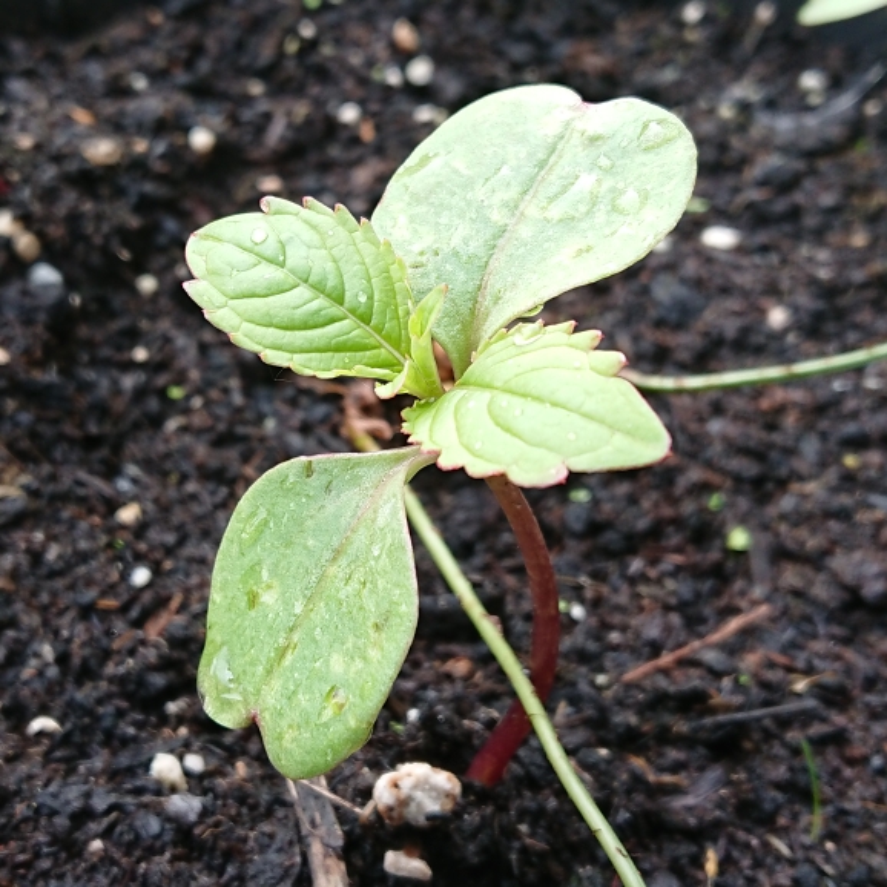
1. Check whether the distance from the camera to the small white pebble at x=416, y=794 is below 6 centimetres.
Nope
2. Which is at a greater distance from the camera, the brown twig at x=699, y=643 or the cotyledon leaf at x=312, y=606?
Of the brown twig at x=699, y=643 and the cotyledon leaf at x=312, y=606, the one sitting further away is the brown twig.
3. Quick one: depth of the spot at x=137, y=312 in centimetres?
Measured from the camera, the spot at x=137, y=312 is 12.4 centimetres away.
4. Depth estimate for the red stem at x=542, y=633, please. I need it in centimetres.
The scene depth at the red stem at x=542, y=633 is 9.2 centimetres.
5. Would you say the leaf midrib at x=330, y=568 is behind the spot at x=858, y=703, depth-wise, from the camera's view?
Nope
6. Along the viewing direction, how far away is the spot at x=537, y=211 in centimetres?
The spot at x=537, y=211 lies at roughly 8.9 centimetres from the camera.
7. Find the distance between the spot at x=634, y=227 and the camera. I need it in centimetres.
The spot at x=634, y=227 is at a depth of 8.5 centimetres.
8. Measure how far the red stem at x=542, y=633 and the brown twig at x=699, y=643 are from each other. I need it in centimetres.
The red stem at x=542, y=633 and the brown twig at x=699, y=643 are 2.1 centimetres apart.
